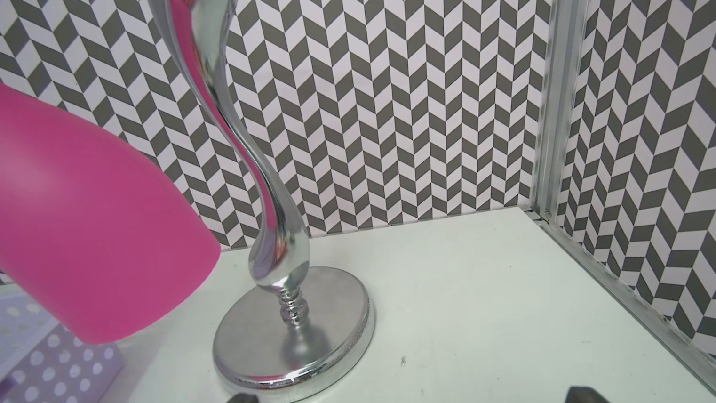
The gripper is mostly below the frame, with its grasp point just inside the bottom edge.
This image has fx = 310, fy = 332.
Q: how far are the fingertips from the lilac basket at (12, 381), in meters?
About 0.248m.
